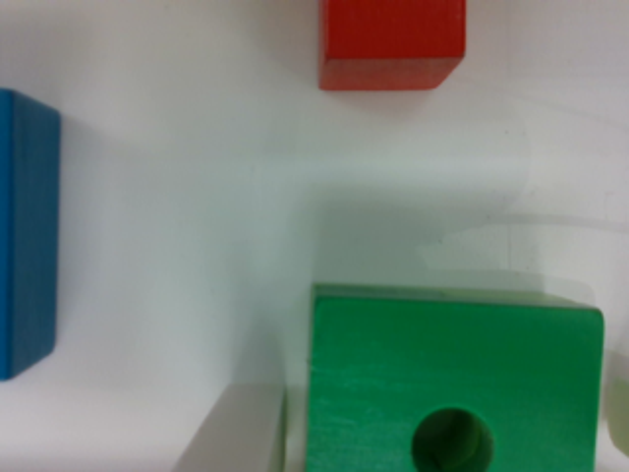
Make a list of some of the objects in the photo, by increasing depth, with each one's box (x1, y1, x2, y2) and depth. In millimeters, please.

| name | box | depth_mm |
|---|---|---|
| red block | [320, 0, 466, 90] | 118 |
| blue block | [0, 88, 61, 380] | 127 |

